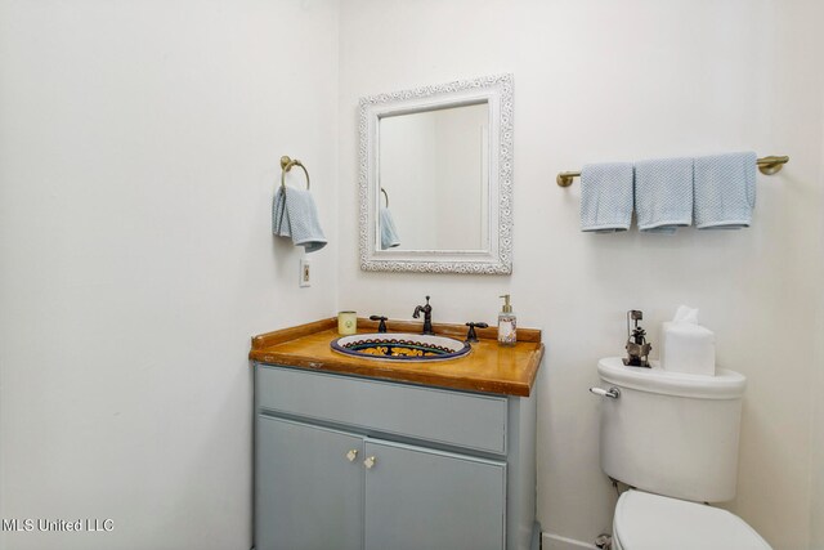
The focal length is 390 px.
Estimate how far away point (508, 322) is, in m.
1.438
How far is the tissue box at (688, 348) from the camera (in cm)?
118.7
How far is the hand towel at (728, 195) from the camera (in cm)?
118.1
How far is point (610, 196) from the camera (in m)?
1.312
